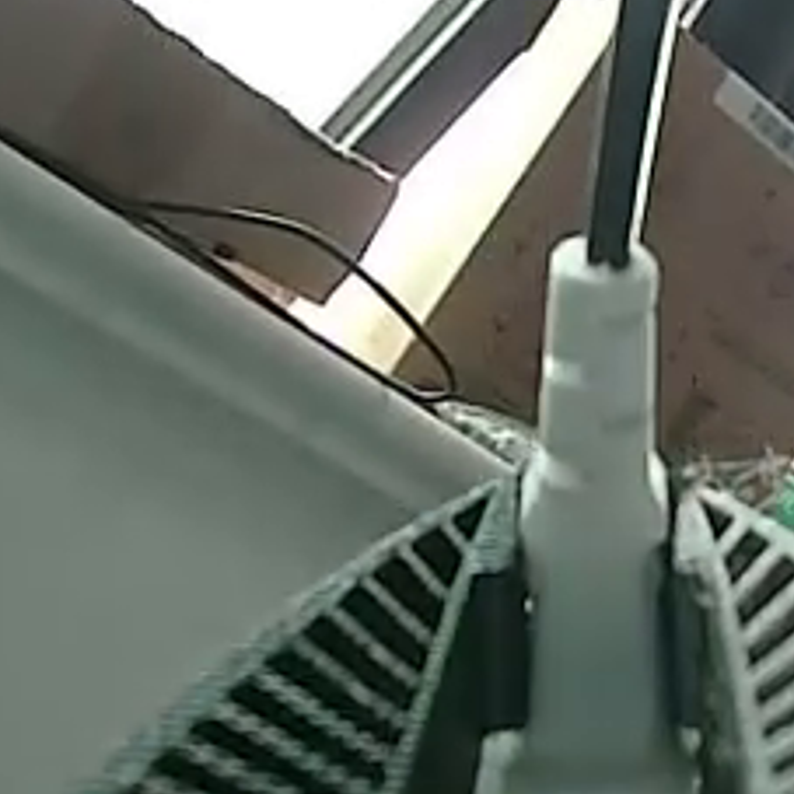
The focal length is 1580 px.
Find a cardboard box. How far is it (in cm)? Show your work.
Pixel: (1, 26)
Edges: (78, 170), (169, 33)
Size in the image = sqrt((169 - 78)**2 + (170 - 33)**2) = 164 px
True size ~ 4.6 cm
Distance from the camera = focal length * true size / size in the image = 1580 * 4.6 / 164 = 44.3 cm
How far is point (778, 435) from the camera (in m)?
0.703
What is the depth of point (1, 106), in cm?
42.2
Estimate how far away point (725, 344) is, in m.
0.678
